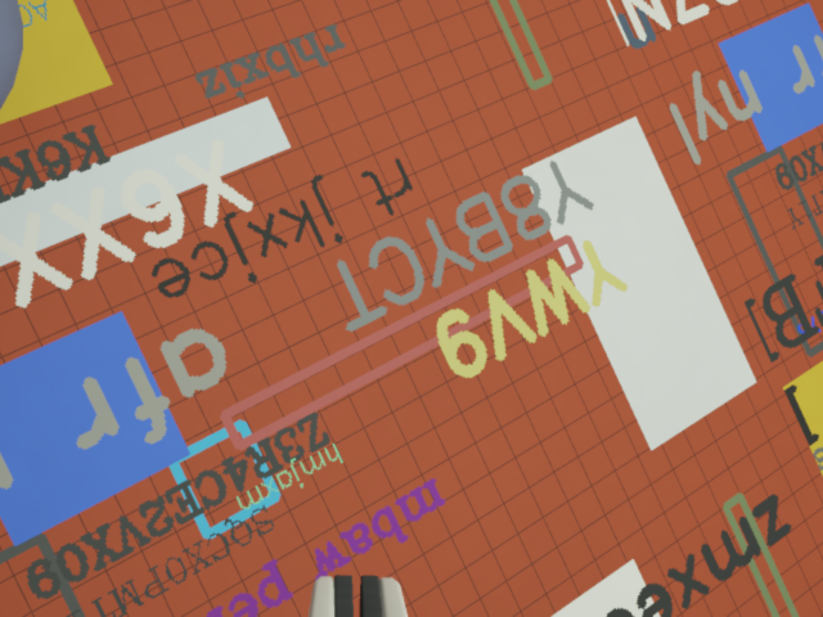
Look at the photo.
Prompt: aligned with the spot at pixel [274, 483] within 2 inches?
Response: No.

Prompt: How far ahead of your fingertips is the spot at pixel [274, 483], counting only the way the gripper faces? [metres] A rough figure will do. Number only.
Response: 0.17

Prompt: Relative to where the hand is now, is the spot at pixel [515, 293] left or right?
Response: right

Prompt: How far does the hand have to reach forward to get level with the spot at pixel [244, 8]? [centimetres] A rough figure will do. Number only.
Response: 24

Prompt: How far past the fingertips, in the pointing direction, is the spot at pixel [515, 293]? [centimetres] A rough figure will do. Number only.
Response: 23

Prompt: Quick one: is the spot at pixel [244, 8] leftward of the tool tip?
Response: Yes.

